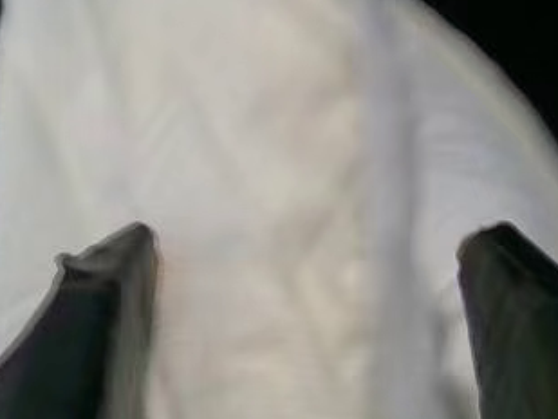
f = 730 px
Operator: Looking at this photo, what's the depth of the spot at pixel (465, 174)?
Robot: around 16.1 centimeters
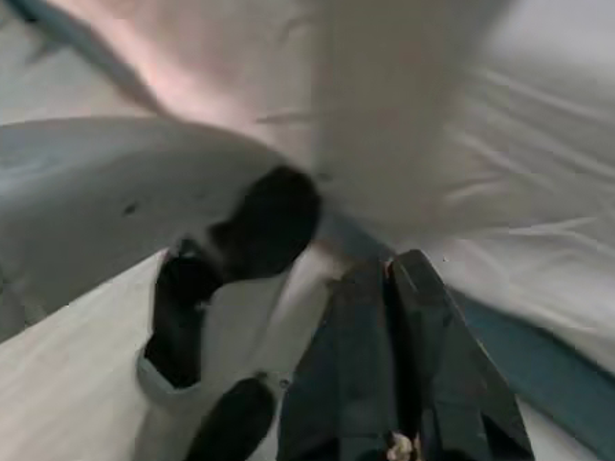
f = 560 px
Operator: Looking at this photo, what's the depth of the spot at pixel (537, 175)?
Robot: around 26.3 centimeters
